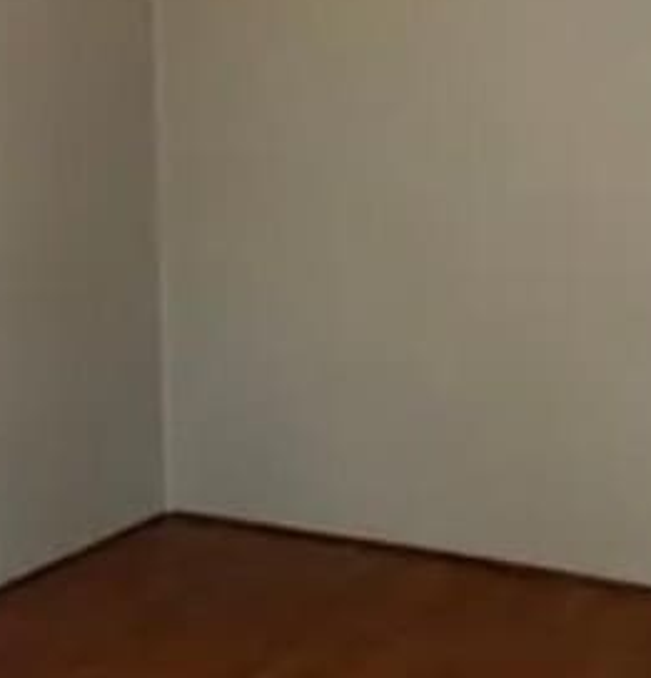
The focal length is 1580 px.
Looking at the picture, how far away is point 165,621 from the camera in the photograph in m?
4.40

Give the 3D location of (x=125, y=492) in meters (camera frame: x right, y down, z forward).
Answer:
(-0.62, 0.47, 5.09)

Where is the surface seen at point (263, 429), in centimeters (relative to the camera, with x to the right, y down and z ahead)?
(-19, 28, 507)

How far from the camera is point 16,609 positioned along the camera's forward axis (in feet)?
14.7

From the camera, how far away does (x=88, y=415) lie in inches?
192

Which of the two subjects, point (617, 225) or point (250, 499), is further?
point (250, 499)

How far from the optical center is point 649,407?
437 cm

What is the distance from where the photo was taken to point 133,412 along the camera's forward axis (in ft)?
16.7

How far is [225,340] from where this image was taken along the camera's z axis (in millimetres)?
5077

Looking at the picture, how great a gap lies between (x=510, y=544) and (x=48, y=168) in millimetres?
1727

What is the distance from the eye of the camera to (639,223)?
4292 mm

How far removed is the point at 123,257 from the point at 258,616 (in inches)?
48.1

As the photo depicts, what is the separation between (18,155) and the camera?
449 centimetres

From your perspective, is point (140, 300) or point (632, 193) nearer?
point (632, 193)

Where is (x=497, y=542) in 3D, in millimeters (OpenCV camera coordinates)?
(507, 592, 4697)

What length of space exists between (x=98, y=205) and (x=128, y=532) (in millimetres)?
1039

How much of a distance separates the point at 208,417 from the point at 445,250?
40.8 inches

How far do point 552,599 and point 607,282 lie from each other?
0.89 m

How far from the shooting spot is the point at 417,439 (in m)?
4.78

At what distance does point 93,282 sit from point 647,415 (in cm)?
170
